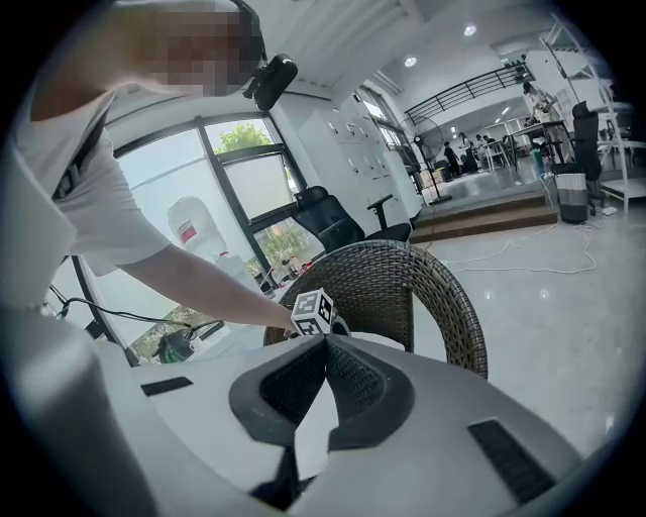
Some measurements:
Which is farther away in this picture, the point at x=334, y=284 or the chair at x=404, y=273?
(A) the point at x=334, y=284 (B) the chair at x=404, y=273
A
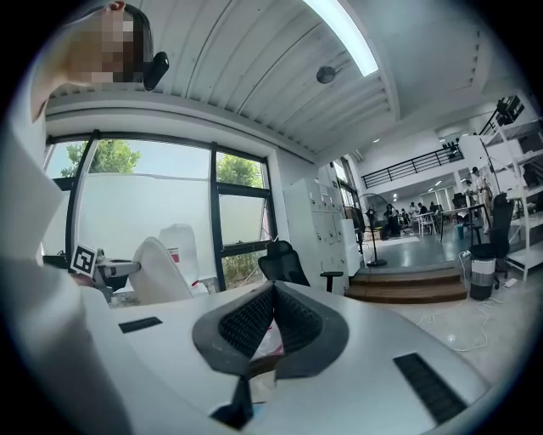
Which is farther away in this picture, the point at x=180, y=235 or the point at x=213, y=178?
(A) the point at x=180, y=235 (B) the point at x=213, y=178
B
